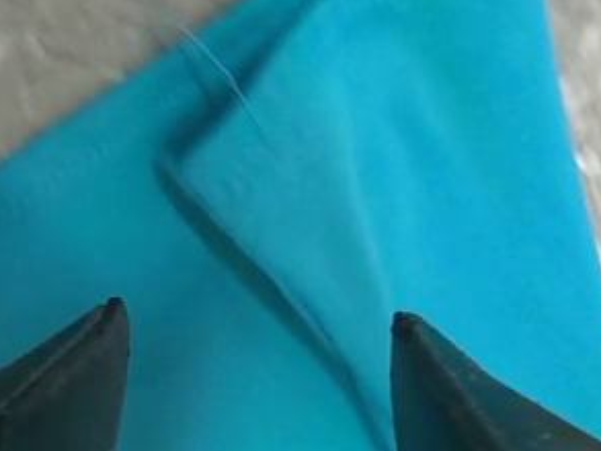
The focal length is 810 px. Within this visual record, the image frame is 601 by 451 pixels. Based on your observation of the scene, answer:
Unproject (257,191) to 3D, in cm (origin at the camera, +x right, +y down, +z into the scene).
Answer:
(-1.0, -0.8, 19.2)

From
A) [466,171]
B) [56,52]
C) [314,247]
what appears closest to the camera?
[56,52]

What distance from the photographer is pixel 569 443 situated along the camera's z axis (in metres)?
0.087

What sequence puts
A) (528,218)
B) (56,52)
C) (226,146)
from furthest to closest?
(528,218) > (226,146) > (56,52)

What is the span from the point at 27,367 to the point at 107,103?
7.6 cm

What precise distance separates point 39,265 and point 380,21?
100mm

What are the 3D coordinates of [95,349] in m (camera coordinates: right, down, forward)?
(-0.032, 0.019, 0.124)

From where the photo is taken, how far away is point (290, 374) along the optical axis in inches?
8.83

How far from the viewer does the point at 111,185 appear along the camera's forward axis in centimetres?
17.4

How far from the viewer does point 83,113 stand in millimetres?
167

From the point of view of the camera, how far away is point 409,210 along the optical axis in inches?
9.03

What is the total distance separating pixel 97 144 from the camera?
17.0 centimetres

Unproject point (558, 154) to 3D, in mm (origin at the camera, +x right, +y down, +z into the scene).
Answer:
(83, -23, 260)

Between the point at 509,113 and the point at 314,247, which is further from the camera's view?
the point at 509,113

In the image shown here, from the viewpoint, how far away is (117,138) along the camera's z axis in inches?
6.80

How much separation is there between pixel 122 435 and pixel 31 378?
9.8 centimetres

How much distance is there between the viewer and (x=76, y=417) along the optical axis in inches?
4.55

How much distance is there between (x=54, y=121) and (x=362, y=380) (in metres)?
0.119

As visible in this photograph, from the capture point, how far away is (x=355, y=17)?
19.6 centimetres

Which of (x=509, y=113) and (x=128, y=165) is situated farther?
(x=509, y=113)

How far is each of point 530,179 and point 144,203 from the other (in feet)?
0.437

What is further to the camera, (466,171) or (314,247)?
(466,171)

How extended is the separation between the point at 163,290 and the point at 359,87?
2.77 inches
